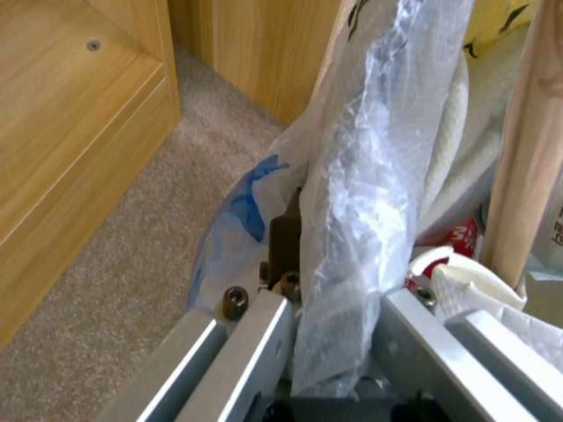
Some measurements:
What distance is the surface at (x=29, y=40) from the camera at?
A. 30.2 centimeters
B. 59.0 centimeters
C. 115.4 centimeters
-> A. 30.2 centimeters
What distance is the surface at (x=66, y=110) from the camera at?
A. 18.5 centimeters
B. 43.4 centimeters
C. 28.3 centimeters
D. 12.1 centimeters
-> C. 28.3 centimeters
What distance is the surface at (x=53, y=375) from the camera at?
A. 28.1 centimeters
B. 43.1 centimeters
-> A. 28.1 centimeters
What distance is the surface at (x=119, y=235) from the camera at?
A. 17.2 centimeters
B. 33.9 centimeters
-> B. 33.9 centimeters
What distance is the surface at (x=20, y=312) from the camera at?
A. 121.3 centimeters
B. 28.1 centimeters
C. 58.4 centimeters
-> B. 28.1 centimeters
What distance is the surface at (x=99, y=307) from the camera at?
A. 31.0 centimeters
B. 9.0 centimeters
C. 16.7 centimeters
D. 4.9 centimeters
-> A. 31.0 centimeters
